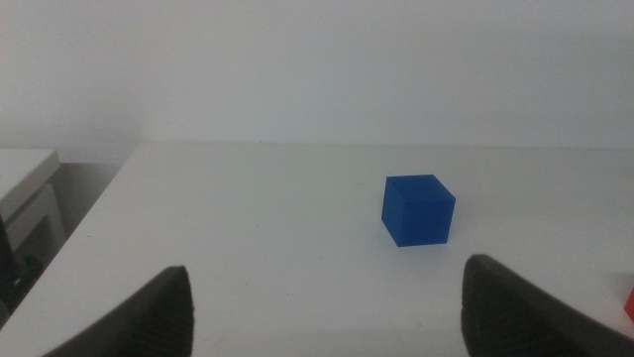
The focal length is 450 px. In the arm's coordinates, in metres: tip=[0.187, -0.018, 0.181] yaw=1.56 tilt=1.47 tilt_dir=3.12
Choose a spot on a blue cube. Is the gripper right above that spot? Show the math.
Blue cube: at (419, 202)
Spot straight below the gripper: below the picture
Offset right in the picture ≈ 0.100 m
Offset up in the picture ≈ 0.271 m
Picture right, in the arm's axes = (cos(yaw), sin(yaw)) = (cos(1.56), sin(1.56)) = (0.011, 1.000)
Picture up, in the arm's axes = (-sin(yaw), cos(yaw)) = (-1.000, 0.011)
Move = offset right · picture right + offset up · picture up = 0.100 · (0.011, 1.000) + 0.271 · (-1.000, 0.011) = (-0.270, 0.103) m
New position = tip + move = (0.187, -0.018) + (-0.270, 0.103) = (-0.083, 0.085) m
Distance to move = √((-0.270)² + 0.103²) = 0.289 m
Lined up (within 0.02 m)? 0.289 ≥ 0.02, so no
